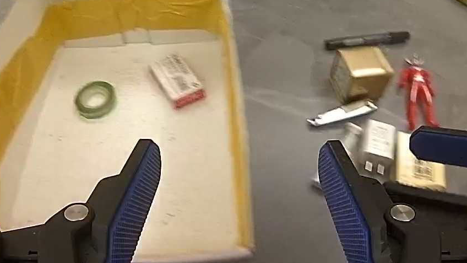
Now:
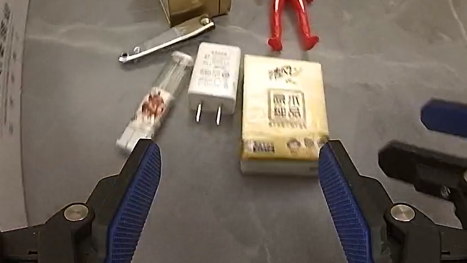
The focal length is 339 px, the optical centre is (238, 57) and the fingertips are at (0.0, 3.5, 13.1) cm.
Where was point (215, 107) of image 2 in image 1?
[376, 163]
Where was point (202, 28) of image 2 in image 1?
[369, 109]
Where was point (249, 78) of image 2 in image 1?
[401, 146]
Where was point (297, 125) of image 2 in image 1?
[429, 179]
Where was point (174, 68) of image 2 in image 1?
[349, 134]
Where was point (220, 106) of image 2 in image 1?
[380, 163]
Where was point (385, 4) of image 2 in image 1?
out of view
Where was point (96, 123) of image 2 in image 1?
[292, 167]
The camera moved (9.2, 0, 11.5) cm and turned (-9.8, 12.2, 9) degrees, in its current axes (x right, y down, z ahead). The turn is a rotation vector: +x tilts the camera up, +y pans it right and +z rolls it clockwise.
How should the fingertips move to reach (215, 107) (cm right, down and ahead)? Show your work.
Match in image 1: (376, 163)
Lens distortion: too large to triangulate
Estimated depth ≈ 21.8 cm
Right of the camera = (x − centre x) × depth ÷ focal length = (215 − 238) × 21.8 ÷ 339 = -1.5 cm
Down from the camera = (y − centre y) × depth ÷ focal length = (107 − 57) × 21.8 ÷ 339 = 3.2 cm
From the fingertips = (right, down, depth) − fingertips = (-1.5, 3.2, 21.8) − (0.0, 3.5, 13.1) = (-1.5, -0.3, 8.7) cm
Would the fingertips close on that exact spot? no
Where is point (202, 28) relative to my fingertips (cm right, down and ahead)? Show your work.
Match in image 1: (369, 109)
Lens distortion: too large to triangulate
Estimated depth ≈ 25.4 cm
Right of the camera = (x − centre x) × depth ÷ focal length = (202 − 238) × 25.4 ÷ 339 = -2.7 cm
Down from the camera = (y − centre y) × depth ÷ focal length = (28 − 57) × 25.4 ÷ 339 = -2.2 cm
From the fingertips = (right, down, depth) − fingertips = (-2.7, -2.2, 25.4) − (0.0, 3.5, 13.1) = (-2.7, -5.7, 12.3) cm
Would the fingertips close on that exact spot? no
